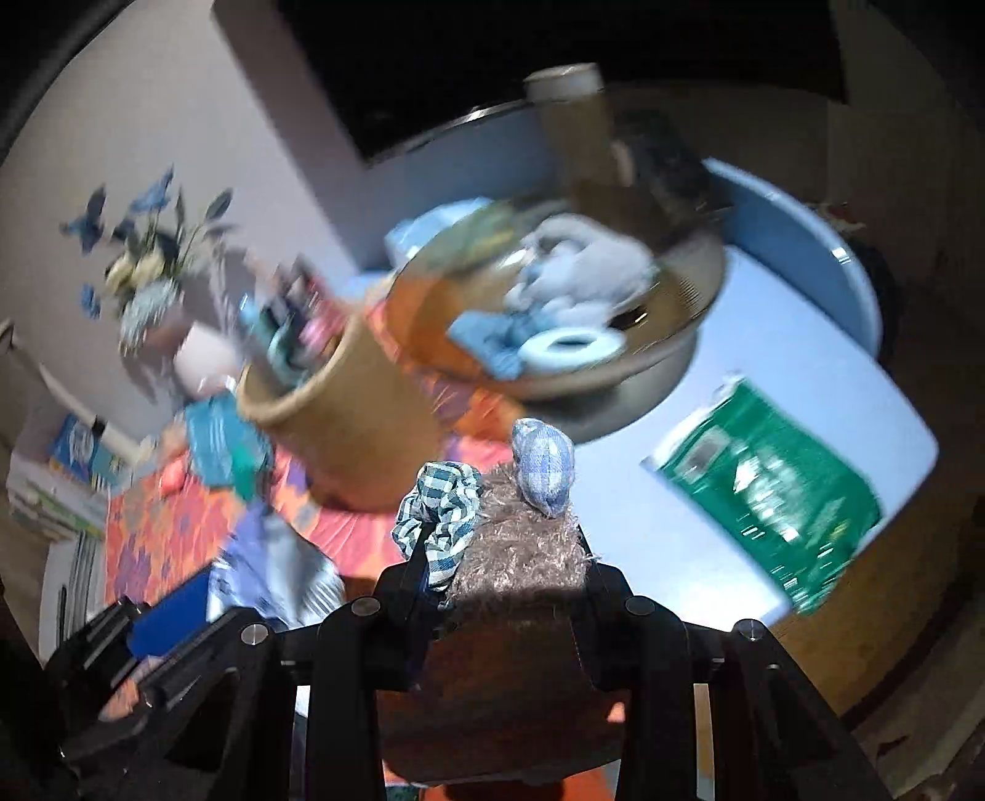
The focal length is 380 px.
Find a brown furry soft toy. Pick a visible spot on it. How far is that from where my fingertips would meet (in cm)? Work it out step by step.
Where the fingertips would meet: pixel (500, 541), depth: about 12.9 cm
Brown furry soft toy: pixel (521, 569), depth: about 8.1 cm
Ahead = object depth - fingertip depth = 8.1 - 12.9 = -4.8 cm
Right of the fingertips: about 0.4 cm
Down from the fingertips: about -0.7 cm
Distance = sqrt(ahead^2 + right^2 + down^2) = sqrt((-4.8)^2 + 0.4^2 + (-0.7)^2) = 4.9 cm
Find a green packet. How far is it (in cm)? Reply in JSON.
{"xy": [798, 510], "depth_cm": 16.4}
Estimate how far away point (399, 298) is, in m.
0.299
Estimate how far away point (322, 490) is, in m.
0.289
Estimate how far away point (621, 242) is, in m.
0.269
